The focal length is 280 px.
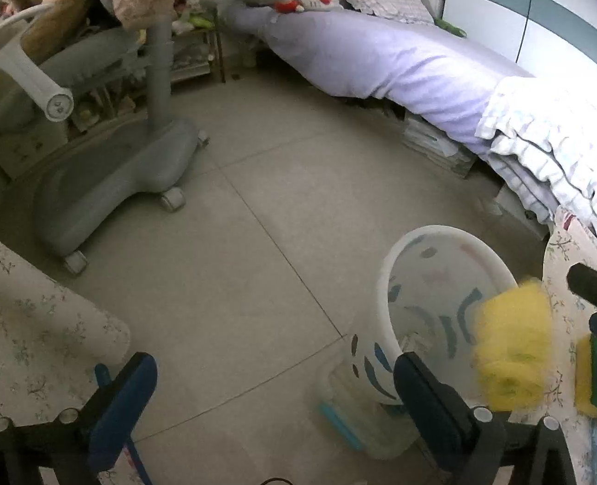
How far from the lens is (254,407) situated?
425mm

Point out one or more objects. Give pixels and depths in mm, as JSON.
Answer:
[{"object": "purple sheet", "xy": [401, 64], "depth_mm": 627}, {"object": "white trash bin", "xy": [433, 286], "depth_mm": 342}]

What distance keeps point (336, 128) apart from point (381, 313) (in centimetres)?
89.6

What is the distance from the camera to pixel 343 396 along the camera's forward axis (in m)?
0.338

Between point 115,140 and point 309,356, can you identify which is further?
point 115,140

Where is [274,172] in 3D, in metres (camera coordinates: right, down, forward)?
(-0.067, -0.202, 0.793)

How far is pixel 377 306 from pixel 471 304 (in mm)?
189

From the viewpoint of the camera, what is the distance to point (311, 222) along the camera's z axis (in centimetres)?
68.6

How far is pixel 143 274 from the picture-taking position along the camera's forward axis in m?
0.570

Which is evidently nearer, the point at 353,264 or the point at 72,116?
the point at 353,264

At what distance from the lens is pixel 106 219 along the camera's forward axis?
66.6cm

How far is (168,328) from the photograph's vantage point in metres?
0.501

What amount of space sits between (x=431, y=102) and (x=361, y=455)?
0.796 metres

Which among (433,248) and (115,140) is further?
(115,140)

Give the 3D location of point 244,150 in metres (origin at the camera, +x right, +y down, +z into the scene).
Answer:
(-0.167, -0.295, 0.857)

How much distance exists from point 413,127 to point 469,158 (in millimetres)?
221

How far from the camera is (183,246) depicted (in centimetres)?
62.2

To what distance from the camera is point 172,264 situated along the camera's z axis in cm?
59.2
